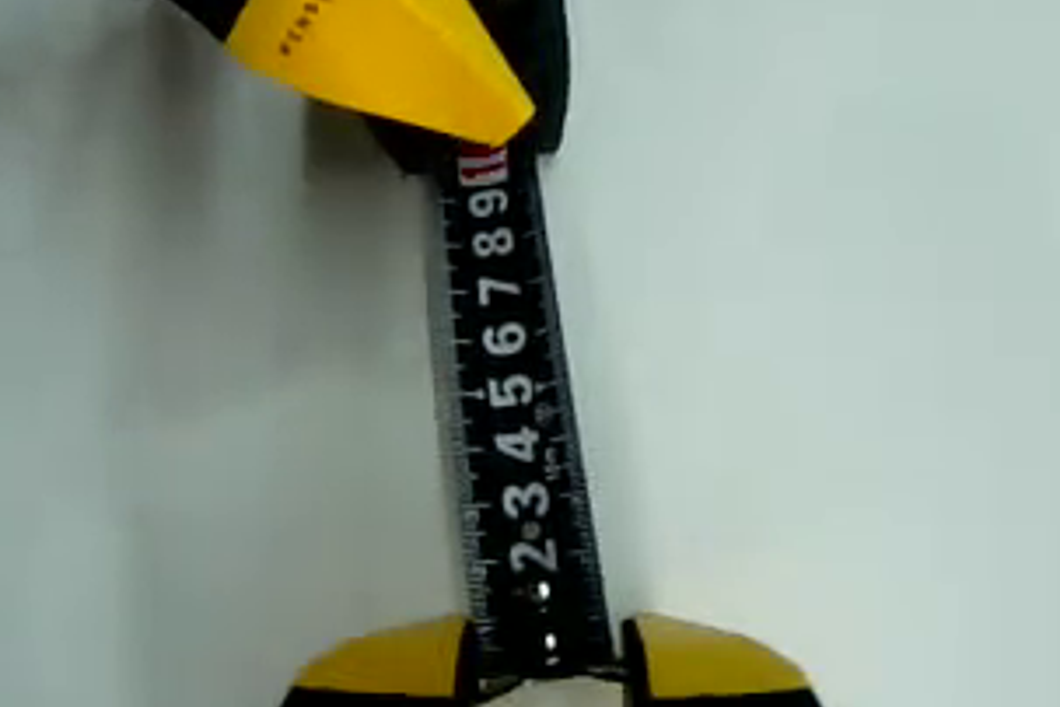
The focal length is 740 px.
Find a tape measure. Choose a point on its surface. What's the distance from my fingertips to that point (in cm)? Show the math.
Where the fingertips would meet: pixel (581, 608), depth: about 12.5 cm
Tape measure: pixel (502, 365), depth: about 12.8 cm
Forward = object depth - fingertip depth = 12.8 - 12.5 = 0.3 cm
Right of the fingertips: about -1.4 cm
Down from the fingertips: about -4.5 cm
Distance = sqrt(forward^2 + right^2 + down^2) = sqrt(0.3^2 + (-1.4)^2 + (-4.5)^2) = 4.7 cm
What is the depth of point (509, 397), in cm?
12.5
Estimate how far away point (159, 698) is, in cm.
12.6
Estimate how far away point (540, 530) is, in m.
0.12
